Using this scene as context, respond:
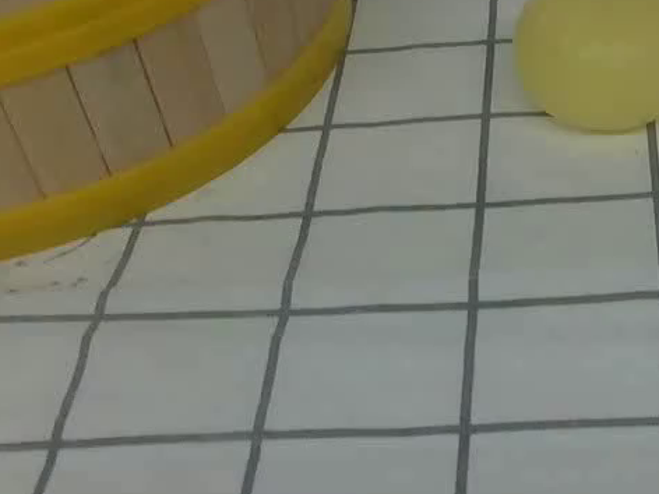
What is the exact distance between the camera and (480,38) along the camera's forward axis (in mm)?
395

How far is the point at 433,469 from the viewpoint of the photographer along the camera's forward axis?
27.4 centimetres

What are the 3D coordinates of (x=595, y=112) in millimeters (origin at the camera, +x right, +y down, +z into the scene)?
(72, -37, 341)

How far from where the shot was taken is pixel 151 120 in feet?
1.143

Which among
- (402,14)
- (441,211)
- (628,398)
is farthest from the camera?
(402,14)

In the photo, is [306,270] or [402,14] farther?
[402,14]

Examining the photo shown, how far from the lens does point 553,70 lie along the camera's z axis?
341 millimetres

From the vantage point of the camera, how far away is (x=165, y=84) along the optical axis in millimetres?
345

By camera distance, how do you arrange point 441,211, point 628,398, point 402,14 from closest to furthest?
point 628,398
point 441,211
point 402,14

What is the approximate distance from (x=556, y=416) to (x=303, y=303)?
0.076 metres

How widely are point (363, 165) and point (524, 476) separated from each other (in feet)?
0.399

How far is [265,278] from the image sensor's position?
33.2 cm

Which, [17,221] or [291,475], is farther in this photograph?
[17,221]

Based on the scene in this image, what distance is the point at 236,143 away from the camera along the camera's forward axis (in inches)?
14.45

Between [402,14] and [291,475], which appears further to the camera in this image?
[402,14]

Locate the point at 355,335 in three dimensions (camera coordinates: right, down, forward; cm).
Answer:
(0.6, 2.2, 31.0)

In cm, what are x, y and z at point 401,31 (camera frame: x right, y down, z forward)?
(2.3, -6.9, 40.7)

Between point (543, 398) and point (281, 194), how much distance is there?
109 mm

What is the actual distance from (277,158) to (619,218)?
0.103 meters

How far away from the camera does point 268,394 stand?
0.990 feet

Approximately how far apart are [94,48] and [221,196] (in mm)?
56

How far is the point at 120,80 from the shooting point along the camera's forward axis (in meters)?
0.338

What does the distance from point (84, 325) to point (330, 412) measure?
0.250 feet
